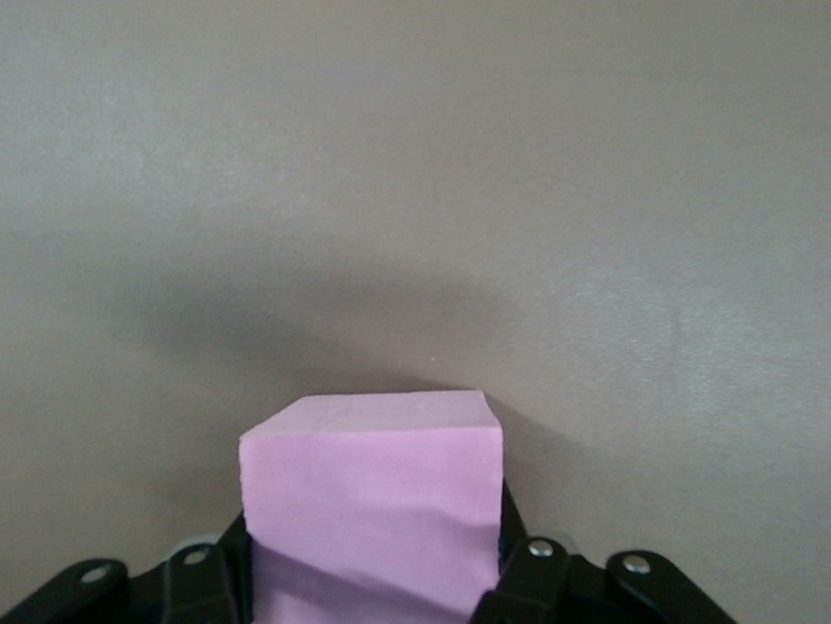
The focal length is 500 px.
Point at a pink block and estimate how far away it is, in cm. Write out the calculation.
Position in the image: (373, 490)
Endpoints: (244, 507), (500, 507)
Apparent span = 500 - 244 = 256 px
True span: about 6.2 cm
Depth = focal length * true span / apparent span = 500 * 6.2 / 256 = 12.1 cm
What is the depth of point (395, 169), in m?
0.178
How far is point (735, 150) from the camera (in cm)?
16.5
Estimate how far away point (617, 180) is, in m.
0.169
